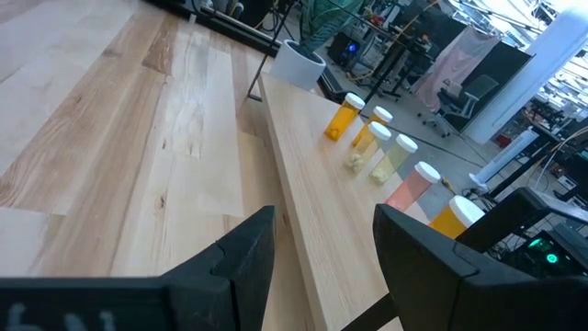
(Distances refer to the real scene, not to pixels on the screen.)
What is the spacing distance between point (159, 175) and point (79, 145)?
0.068 meters

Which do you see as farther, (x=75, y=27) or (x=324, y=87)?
(x=324, y=87)

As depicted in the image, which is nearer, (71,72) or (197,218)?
(197,218)

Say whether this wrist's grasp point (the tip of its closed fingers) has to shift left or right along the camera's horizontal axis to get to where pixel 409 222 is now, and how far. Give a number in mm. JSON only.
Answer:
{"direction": "right", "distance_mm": 23}

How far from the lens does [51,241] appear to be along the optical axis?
7.32 inches

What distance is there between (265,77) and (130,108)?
203 mm

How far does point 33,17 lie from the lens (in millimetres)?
362

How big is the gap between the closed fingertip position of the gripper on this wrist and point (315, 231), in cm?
13.8

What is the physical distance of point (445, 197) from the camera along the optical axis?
2.724 meters

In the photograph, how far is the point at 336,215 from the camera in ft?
0.900

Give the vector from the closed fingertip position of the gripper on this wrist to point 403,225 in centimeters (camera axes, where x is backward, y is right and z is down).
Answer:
(2.4, 2.0, -0.2)

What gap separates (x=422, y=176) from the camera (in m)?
0.303

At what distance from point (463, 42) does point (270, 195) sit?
4434 millimetres

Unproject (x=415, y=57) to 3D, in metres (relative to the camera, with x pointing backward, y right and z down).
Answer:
(-4.020, 1.599, -1.496)

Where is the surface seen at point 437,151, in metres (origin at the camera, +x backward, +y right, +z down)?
(-3.575, 1.686, -0.195)

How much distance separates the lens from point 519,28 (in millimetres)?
3818

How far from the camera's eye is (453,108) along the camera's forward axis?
13.352 feet

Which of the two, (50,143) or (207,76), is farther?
(207,76)

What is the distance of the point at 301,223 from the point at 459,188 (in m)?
3.172

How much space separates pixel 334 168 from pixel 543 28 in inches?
188.48

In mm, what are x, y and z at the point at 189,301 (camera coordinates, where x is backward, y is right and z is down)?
(-40, -15, 18)

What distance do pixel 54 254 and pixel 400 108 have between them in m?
4.493

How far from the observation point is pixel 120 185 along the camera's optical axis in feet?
0.792

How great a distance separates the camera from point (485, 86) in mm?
3756

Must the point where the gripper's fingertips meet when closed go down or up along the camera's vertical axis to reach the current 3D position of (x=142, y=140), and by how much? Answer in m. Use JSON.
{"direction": "up", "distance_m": 0.045}

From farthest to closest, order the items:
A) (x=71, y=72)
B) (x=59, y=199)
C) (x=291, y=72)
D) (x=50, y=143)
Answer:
(x=291, y=72), (x=71, y=72), (x=50, y=143), (x=59, y=199)

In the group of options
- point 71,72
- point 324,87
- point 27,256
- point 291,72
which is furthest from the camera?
point 324,87
